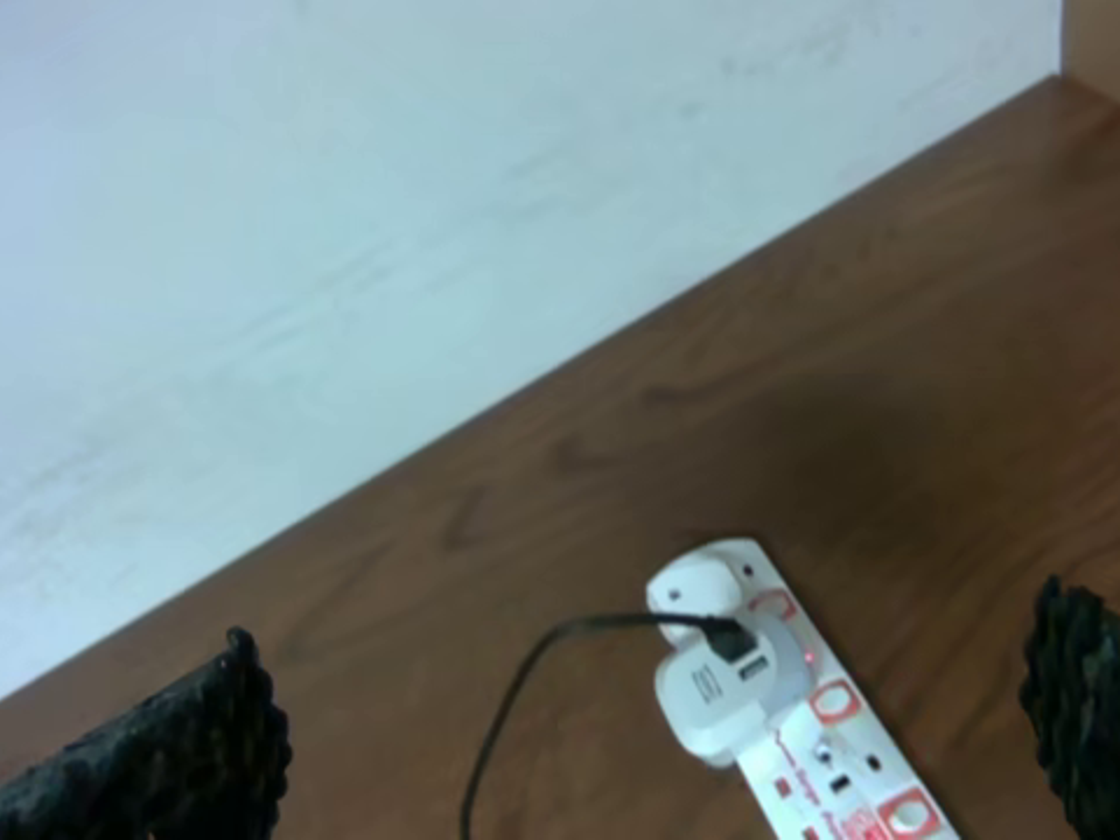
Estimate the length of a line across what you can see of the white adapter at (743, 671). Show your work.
Actual size ≈ 6.8 cm
Edge pixels: (672, 729), (792, 632)
Apparent size = √((792 - 672)² + (729 - 632)²) = 154 px
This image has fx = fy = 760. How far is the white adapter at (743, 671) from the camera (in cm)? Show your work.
Depth = focal length · actual size / apparent size = 760 · 6.8 / 154 = 33.6 cm
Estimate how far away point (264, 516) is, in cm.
56.1
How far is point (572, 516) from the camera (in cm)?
49.2
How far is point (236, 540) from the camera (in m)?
0.564
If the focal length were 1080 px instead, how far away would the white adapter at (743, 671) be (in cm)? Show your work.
Depth = focal length · actual size / apparent size = 1080 · 6.8 / 154 = 47.7 cm
